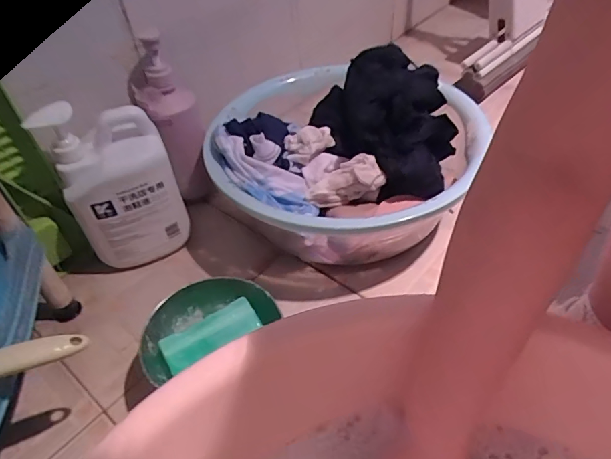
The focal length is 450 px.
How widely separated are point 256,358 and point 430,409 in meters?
0.130

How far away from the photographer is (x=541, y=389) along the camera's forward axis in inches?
15.75

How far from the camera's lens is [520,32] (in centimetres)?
89.8

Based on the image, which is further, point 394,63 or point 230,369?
point 394,63

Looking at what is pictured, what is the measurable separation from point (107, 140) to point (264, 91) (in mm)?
275

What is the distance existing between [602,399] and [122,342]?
515 mm

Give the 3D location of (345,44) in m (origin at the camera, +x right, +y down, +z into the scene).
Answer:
(0.113, -0.527, 1.289)

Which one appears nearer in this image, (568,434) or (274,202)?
(568,434)

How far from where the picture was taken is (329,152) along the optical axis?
64.1cm

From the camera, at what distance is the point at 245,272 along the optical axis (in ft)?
2.108

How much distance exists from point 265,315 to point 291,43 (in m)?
0.775

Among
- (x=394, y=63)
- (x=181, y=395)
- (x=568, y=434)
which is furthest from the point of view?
(x=394, y=63)

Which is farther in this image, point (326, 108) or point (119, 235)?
point (326, 108)

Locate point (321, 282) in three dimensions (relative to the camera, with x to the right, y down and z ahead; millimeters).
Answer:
(22, 71, 615)

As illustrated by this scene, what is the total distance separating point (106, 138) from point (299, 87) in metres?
0.344

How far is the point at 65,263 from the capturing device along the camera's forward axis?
641 mm

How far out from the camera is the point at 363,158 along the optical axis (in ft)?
1.946

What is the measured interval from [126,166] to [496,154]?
0.453m

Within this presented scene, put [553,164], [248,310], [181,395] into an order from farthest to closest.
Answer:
[248,310], [181,395], [553,164]

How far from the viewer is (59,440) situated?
0.484 meters

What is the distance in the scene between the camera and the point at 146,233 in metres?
0.617

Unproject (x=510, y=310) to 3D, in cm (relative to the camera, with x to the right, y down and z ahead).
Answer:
(13.4, 5.3, 29.7)

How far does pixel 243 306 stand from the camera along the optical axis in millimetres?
516
